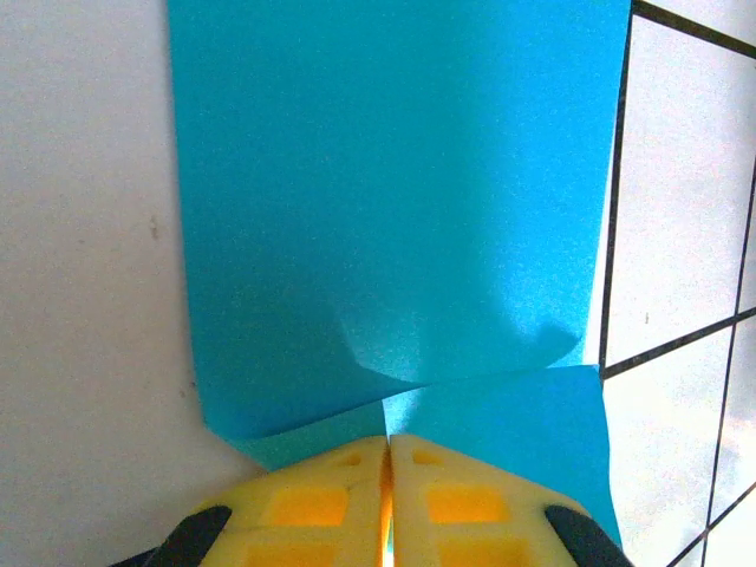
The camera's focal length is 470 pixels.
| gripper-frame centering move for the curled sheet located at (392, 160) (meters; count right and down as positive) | 0.002, -0.055 |
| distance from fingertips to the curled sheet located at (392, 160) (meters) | 0.058 |
